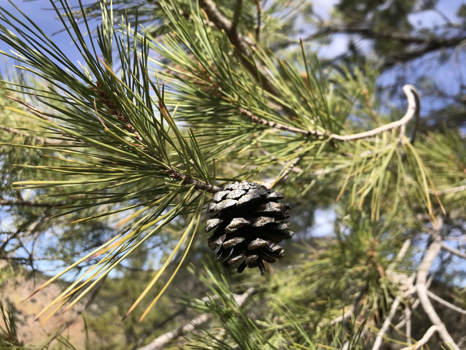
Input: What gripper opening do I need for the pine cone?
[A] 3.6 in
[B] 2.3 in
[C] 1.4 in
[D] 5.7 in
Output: [B]
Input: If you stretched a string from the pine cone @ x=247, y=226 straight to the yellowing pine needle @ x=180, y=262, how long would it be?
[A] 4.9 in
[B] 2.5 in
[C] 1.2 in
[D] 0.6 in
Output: [B]
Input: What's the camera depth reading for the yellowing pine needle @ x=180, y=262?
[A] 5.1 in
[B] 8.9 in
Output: [B]
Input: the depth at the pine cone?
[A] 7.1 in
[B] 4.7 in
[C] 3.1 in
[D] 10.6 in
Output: [D]
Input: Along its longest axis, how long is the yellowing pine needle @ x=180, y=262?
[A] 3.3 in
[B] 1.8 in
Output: [A]
